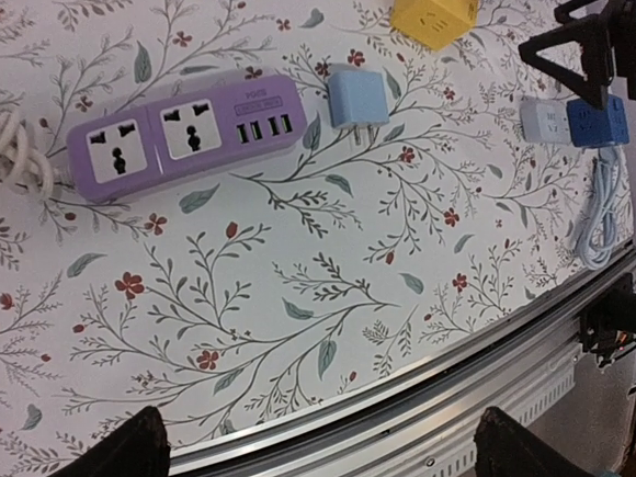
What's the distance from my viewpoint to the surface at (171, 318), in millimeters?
approximately 246 millimeters
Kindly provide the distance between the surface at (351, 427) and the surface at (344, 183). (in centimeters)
approximately 21.4 centimeters
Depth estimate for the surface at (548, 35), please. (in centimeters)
approximately 20.4 centimeters
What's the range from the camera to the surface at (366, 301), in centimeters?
approximately 30.2 centimeters
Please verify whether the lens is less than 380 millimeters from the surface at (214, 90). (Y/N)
Y
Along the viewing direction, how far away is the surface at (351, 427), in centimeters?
approximately 30.7 centimeters
